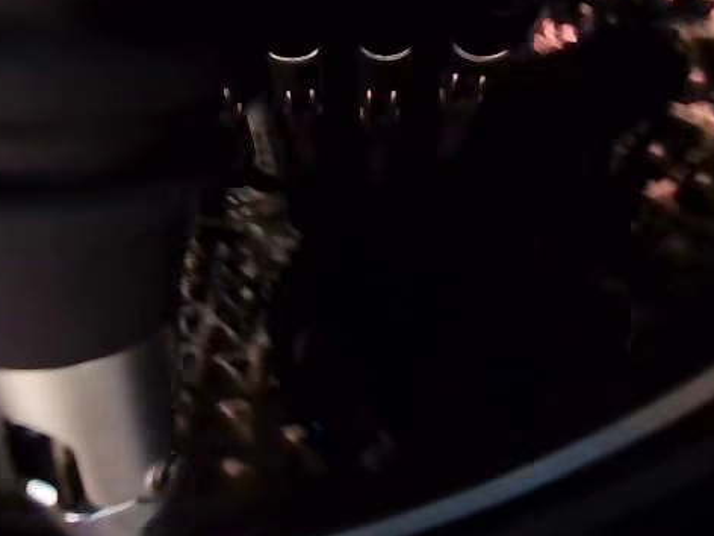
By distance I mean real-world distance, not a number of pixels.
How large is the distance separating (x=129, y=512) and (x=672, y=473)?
11.1 cm

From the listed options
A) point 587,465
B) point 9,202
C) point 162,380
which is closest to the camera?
point 9,202

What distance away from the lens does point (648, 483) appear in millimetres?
109

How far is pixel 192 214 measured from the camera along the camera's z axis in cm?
6.4

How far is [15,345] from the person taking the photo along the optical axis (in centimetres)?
5.7

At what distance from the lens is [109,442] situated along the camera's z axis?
0.07m

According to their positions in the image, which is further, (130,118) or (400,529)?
(400,529)

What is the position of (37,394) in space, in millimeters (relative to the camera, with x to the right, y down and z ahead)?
(-44, 17, 61)

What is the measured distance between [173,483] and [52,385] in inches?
1.24

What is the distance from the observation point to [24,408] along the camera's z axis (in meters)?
0.06

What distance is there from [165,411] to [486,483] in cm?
8.3

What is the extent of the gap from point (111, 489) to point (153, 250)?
42 millimetres

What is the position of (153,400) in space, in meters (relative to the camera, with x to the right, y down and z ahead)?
(-0.031, 0.020, 0.071)

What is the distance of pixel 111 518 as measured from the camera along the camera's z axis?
7.5 centimetres

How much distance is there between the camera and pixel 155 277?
0.06 meters

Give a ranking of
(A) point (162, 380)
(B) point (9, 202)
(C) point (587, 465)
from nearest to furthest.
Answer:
(B) point (9, 202) → (A) point (162, 380) → (C) point (587, 465)

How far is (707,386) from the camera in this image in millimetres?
109

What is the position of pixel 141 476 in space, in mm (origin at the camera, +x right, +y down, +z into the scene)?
(-35, 34, 75)

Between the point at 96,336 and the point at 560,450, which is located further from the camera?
the point at 560,450

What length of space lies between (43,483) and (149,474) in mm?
15

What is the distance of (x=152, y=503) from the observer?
77mm

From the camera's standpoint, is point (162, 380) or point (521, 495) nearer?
point (162, 380)

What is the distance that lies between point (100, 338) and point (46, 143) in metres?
0.03
